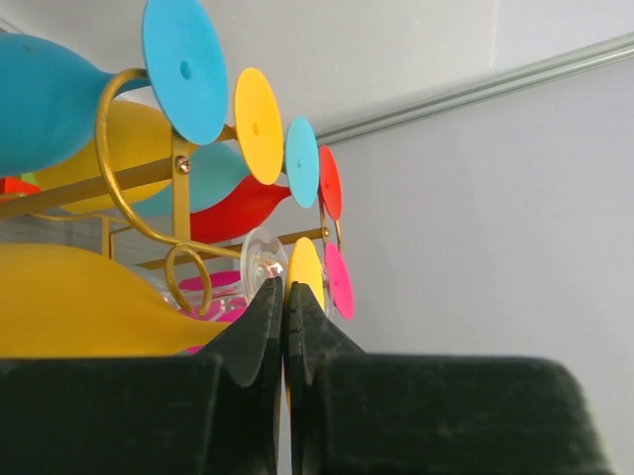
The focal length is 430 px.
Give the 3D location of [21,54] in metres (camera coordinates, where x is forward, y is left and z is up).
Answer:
(0.212, 0.154, 0.095)

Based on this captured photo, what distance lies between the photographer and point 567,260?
2.459ft

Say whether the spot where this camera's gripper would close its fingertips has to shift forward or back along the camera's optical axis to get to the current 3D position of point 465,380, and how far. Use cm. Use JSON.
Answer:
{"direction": "back", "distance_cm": 11.5}

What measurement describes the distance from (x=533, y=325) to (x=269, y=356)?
77.3 cm

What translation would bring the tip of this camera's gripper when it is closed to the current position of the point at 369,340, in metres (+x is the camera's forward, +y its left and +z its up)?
(0.681, -0.113, -0.181)

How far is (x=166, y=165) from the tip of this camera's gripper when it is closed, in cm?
9.8

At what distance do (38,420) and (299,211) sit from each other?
0.901 meters

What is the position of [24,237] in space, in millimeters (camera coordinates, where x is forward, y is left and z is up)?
(465, 334, -1)

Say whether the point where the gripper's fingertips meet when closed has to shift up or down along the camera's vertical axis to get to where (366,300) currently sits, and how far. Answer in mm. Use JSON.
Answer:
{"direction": "down", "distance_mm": 105}

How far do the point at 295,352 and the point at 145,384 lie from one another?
54 millimetres

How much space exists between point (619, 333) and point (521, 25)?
517mm

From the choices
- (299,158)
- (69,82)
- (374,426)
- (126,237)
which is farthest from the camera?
(126,237)

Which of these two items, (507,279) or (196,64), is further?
(507,279)

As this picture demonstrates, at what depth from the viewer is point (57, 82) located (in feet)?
0.700

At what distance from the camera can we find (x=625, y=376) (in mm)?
690

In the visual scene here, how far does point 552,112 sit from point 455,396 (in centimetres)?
91.2

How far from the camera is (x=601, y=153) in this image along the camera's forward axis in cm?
76.6

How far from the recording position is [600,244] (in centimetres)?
73.8

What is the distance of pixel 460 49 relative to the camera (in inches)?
28.93

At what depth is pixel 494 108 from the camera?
0.841m

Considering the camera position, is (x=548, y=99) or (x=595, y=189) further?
(x=548, y=99)

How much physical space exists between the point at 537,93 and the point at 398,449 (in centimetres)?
93.2

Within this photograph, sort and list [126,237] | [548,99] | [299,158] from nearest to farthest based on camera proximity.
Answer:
1. [299,158]
2. [126,237]
3. [548,99]

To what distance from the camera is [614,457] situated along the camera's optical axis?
2.209 ft

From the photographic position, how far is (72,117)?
0.222m

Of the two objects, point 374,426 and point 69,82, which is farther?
point 69,82

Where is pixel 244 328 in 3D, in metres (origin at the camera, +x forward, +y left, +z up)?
(0.097, 0.017, -0.021)
